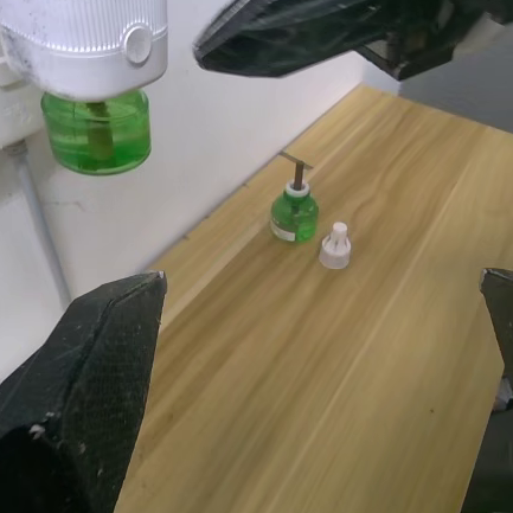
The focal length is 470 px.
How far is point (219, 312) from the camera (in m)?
0.40
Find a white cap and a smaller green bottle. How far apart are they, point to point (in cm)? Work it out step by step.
White cap: pixel (335, 247), depth ≈ 43.5 cm
Smaller green bottle: pixel (295, 209), depth ≈ 45.1 cm
Gap across the image ≈ 5.1 cm
Depth gap = 45.1 - 43.5 = 1.6 cm
Straight-line distance = sqrt(gap across the image^2 + depth gap^2) = sqrt(5.1^2 + 1.6^2) = 5.3 cm
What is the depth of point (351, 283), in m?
0.43
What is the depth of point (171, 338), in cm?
37.7
